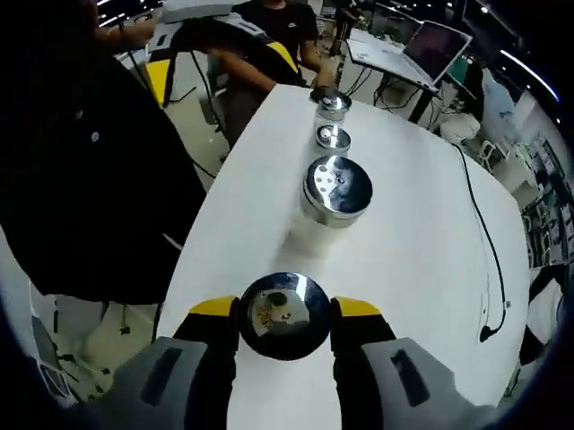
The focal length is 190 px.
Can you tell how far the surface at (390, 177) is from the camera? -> 32.8 centimeters
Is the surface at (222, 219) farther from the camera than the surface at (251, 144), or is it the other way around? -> The surface at (251, 144)
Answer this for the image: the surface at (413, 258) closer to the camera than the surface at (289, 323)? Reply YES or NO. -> NO
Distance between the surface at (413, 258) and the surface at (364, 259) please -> 8.2 centimeters
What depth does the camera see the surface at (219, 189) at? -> 32.9 centimeters
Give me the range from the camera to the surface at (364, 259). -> 23.6 centimeters
